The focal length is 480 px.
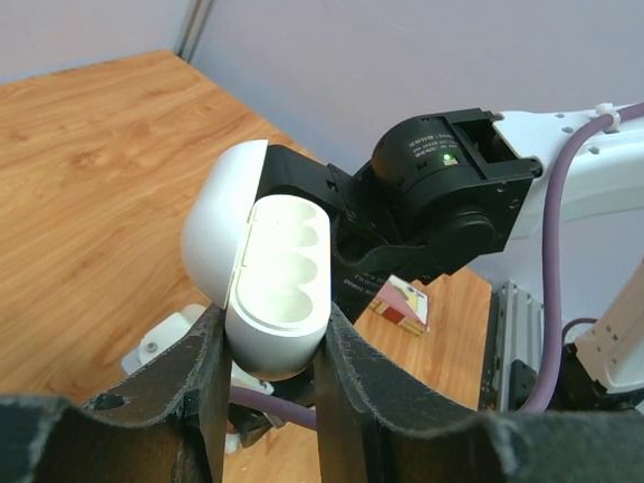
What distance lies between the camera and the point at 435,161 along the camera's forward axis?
0.26 metres

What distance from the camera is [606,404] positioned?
535 mm

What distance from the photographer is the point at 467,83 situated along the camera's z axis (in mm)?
772

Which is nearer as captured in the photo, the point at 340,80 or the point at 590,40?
the point at 590,40

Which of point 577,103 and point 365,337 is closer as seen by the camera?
point 365,337

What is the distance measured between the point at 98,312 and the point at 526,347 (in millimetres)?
628

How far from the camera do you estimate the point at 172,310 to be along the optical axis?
0.47 m

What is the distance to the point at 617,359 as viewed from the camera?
497 millimetres

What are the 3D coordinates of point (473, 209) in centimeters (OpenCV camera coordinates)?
(7.7, -1.7, 25.6)

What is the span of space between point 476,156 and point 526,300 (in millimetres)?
690

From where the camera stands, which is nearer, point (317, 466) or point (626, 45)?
point (317, 466)

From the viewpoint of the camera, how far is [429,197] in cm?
25.1

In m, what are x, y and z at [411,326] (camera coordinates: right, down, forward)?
(0.114, 0.110, 0.635)

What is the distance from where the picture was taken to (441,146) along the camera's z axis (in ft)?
0.89

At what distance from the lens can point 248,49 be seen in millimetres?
861

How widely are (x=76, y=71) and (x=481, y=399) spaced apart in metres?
0.71

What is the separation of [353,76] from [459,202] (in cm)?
62.4

